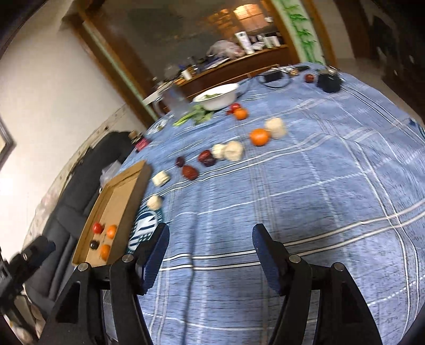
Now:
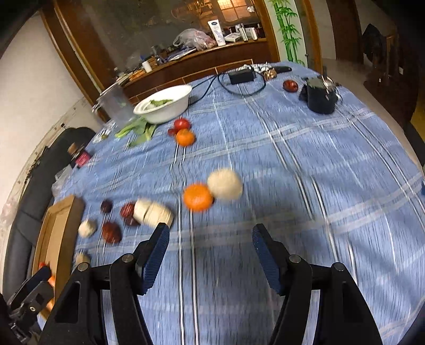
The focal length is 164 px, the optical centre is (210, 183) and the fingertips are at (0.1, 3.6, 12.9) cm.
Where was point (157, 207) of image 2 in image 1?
[232, 144]
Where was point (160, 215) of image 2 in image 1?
[234, 150]
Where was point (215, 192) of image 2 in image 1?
[271, 131]
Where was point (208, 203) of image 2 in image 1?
[267, 138]
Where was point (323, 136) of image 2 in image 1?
[333, 103]
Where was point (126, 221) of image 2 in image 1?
[203, 162]
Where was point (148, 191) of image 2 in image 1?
[220, 142]
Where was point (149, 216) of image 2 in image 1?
[225, 151]
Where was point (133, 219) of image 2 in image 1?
[210, 157]
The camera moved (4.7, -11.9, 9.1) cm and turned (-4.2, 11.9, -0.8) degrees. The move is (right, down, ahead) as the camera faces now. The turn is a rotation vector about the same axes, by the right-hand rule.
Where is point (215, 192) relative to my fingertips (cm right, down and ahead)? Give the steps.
Same point in image 1: (271, 131)
Lens distortion: too large to triangulate
Estimated depth ≈ 17.2 cm
Right of the camera = (x - centre x) * depth / focal length = (215 - 210) * 17.2 / 164 = 0.5 cm
Down from the camera = (y - centre y) * depth / focal length = (192 - 183) * 17.2 / 164 = 0.9 cm
Offset = (right, down, depth) - fingertips = (0.5, 0.9, 17.2) - (0.1, 3.6, 12.9) = (0.4, -2.7, 4.3) cm
Is that point where the fingertips would close? no
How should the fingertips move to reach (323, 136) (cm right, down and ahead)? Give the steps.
Same point in image 1: (333, 103)
Lens distortion: too large to triangulate
Estimated depth ≈ 19.4 cm
Right of the camera ≈ 16.9 cm
Down from the camera ≈ -7.0 cm
Offset = (right, down, depth) - fingertips = (16.9, -7.0, 19.4) - (0.1, 3.6, 12.9) = (16.8, -10.6, 6.5) cm
Is that point where the fingertips would close? no
